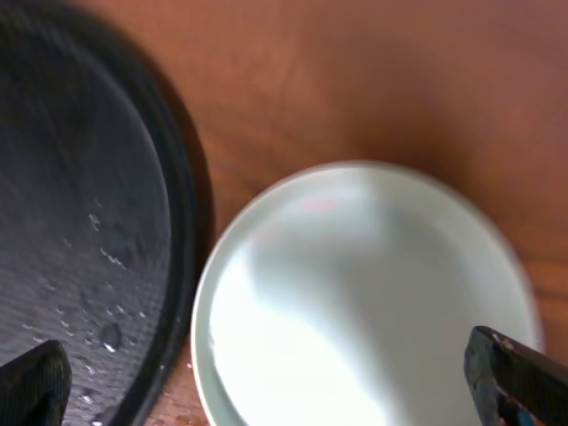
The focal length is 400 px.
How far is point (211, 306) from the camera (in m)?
0.225
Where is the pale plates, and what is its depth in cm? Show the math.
Pixel: (359, 308)
Edge pixels: (195, 303), (534, 303)
Size in pixels = 534 - 195 = 339 px
True size: about 20.3 cm
Depth = focal length * true size / size in pixels = 400 * 20.3 / 339 = 24.0 cm
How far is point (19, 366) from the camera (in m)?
0.079
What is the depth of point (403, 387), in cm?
23.1
